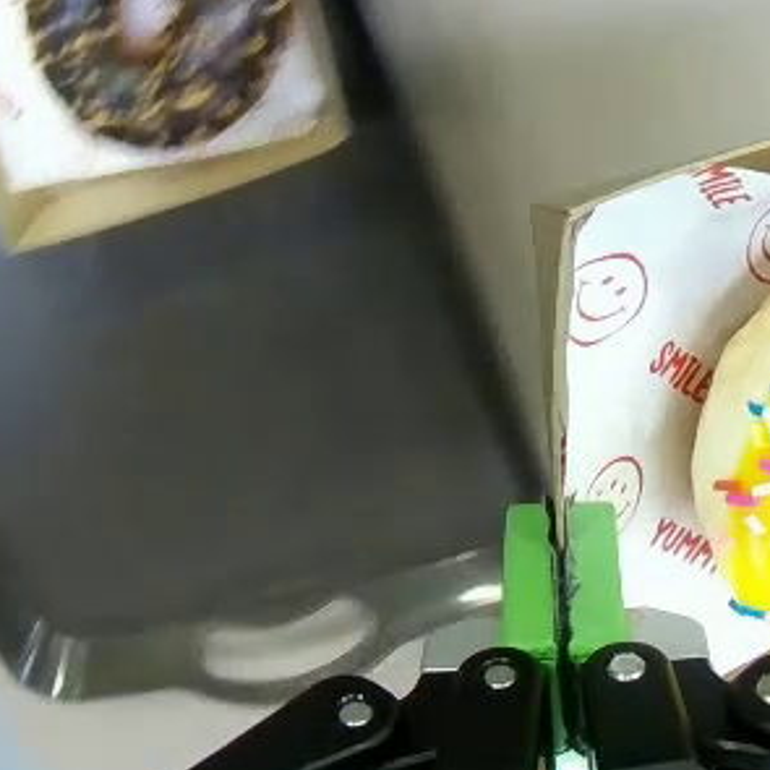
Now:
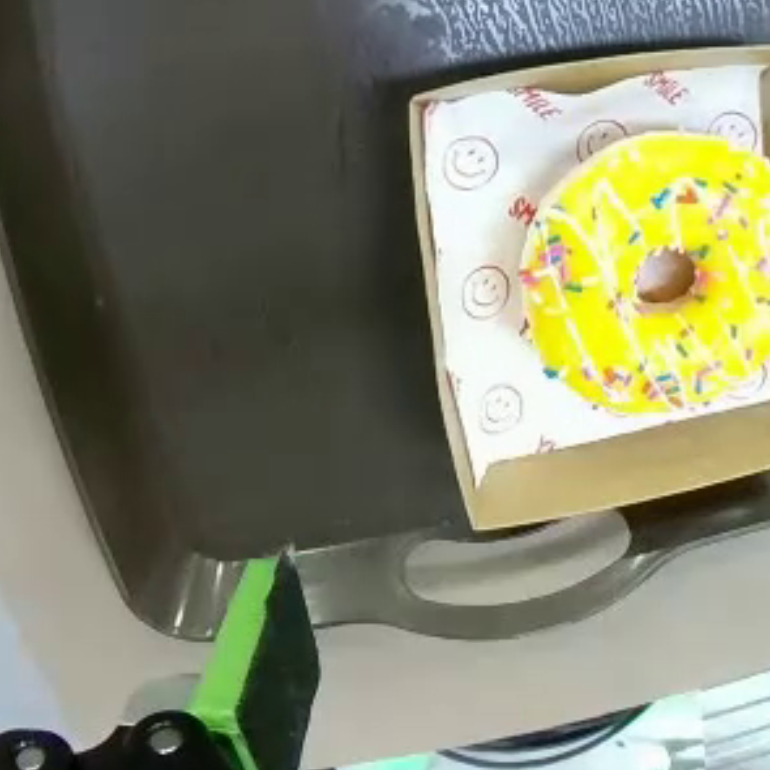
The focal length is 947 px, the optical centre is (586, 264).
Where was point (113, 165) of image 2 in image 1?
out of view
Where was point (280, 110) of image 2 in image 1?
[8, 330]
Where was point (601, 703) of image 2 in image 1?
hidden
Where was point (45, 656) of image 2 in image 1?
out of view
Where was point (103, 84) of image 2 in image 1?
out of view
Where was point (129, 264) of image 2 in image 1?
out of view
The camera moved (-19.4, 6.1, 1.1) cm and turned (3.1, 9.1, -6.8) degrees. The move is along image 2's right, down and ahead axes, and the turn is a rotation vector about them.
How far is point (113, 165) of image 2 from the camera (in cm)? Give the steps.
In image 1: out of view, so can't triangulate
Estimated depth ≈ 27.5 cm
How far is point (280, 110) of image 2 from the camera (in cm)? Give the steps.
In image 1: (8, 330)
Lens distortion: too large to triangulate
Estimated depth ≈ 28.4 cm
